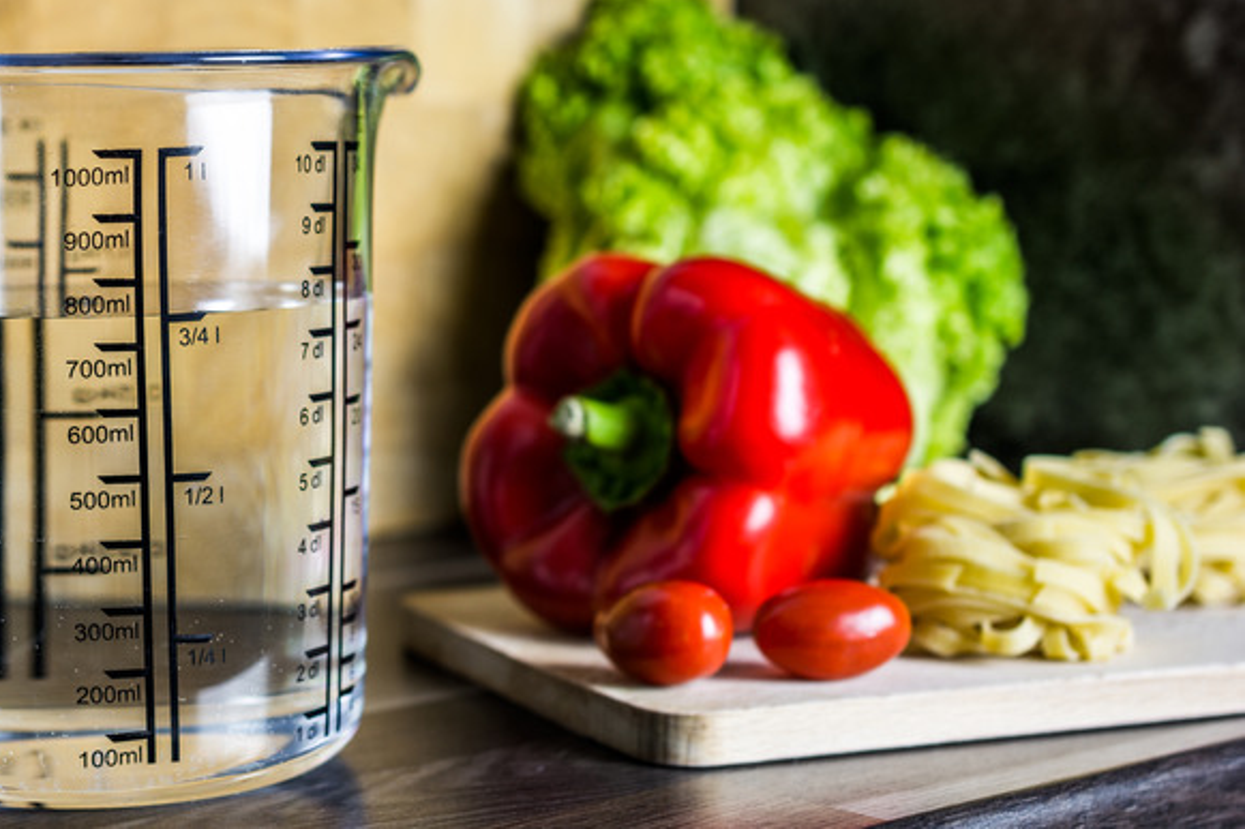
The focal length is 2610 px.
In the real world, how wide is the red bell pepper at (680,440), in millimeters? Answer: approximately 83 mm
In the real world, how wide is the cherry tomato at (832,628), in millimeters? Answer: approximately 20 mm
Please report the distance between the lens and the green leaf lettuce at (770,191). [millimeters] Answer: approximately 718 mm
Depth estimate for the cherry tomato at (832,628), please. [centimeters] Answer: approximately 52.3 cm
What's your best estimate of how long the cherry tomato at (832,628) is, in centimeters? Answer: approximately 3.2 cm
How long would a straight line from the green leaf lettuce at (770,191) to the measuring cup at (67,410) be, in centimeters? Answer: approximately 30.7 cm
